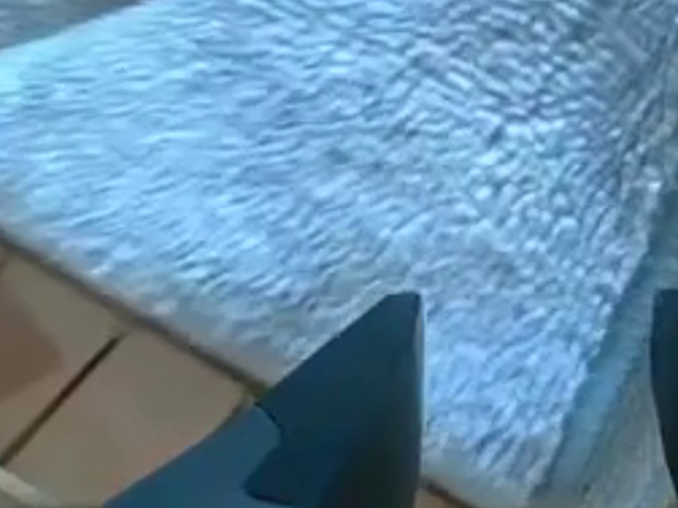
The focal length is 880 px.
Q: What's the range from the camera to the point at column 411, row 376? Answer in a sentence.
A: The range from the camera to the point at column 411, row 376 is 3.5 inches.
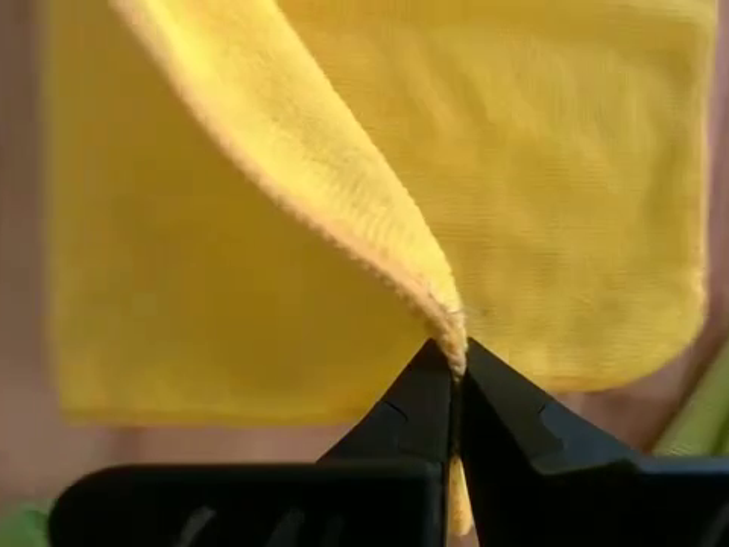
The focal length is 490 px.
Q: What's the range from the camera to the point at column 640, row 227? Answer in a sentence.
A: The range from the camera to the point at column 640, row 227 is 6.9 inches.
